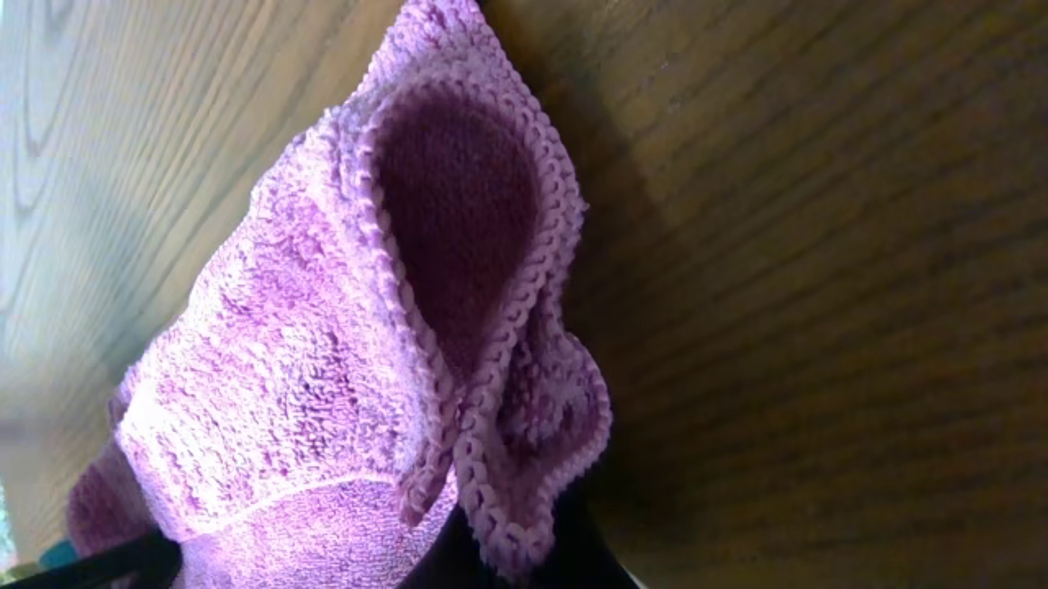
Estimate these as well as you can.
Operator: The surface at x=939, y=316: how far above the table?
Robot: About 0 centimeters
